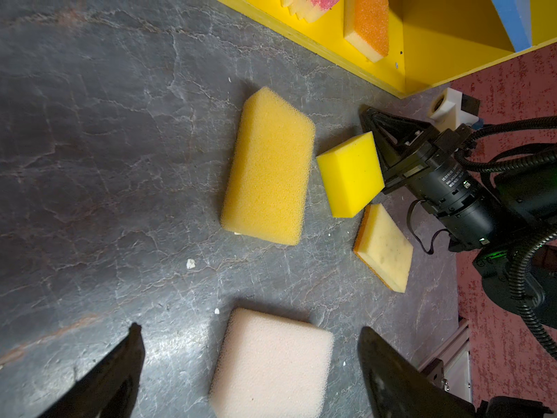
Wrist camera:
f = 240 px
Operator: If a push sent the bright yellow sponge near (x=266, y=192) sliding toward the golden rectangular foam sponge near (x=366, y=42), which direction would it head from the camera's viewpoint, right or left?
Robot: Right.
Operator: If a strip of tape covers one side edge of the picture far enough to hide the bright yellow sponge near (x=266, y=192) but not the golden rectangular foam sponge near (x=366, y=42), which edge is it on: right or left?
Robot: Left.
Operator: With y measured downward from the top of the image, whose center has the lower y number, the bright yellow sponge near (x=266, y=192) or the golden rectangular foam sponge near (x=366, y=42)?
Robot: The golden rectangular foam sponge.
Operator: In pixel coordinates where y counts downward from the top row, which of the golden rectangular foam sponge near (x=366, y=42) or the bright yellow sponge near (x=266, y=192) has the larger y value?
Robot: The bright yellow sponge.
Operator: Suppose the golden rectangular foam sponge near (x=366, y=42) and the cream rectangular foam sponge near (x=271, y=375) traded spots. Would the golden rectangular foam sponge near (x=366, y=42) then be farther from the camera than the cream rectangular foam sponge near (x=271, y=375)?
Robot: No.
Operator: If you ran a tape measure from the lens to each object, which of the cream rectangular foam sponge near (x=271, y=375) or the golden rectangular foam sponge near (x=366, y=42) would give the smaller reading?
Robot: The cream rectangular foam sponge.
